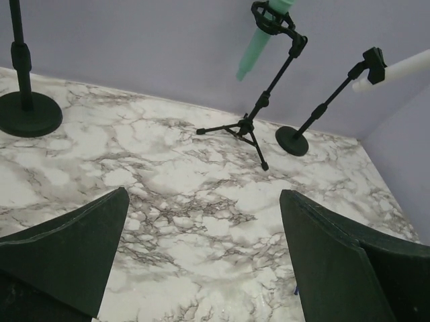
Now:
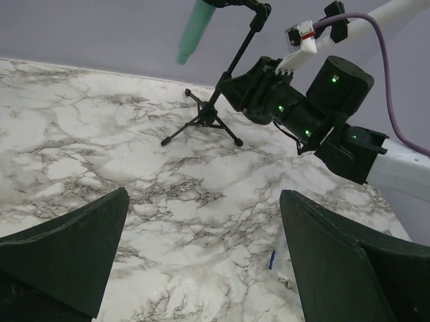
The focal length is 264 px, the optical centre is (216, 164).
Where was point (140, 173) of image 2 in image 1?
[181, 189]
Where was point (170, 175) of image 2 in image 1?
[208, 194]
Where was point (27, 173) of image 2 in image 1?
[89, 178]
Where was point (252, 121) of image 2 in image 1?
[287, 152]
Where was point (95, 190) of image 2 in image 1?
[142, 199]
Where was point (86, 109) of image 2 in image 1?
[140, 129]
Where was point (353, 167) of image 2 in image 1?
moved
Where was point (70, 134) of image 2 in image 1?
[126, 149]
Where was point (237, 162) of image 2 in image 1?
[270, 188]
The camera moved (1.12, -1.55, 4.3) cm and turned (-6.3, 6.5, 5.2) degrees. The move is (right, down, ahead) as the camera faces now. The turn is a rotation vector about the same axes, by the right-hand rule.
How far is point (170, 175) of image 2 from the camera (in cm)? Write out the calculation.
Match in image 1: (208, 194)
Lens distortion: small
Without the rotation = (208, 194) rotated by (6.3, -6.5, -5.2) degrees = (179, 167)
Shift in x = 179 - 170 = 9 px, too small to triangulate
Depth: about 51.1 cm
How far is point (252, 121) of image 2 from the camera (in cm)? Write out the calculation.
Match in image 1: (287, 152)
Lens distortion: small
Without the rotation = (287, 152) rotated by (6.3, -6.5, -5.2) degrees = (254, 118)
Shift in y = 118 - 121 = -3 px, too small to triangulate
Depth: about 72.3 cm
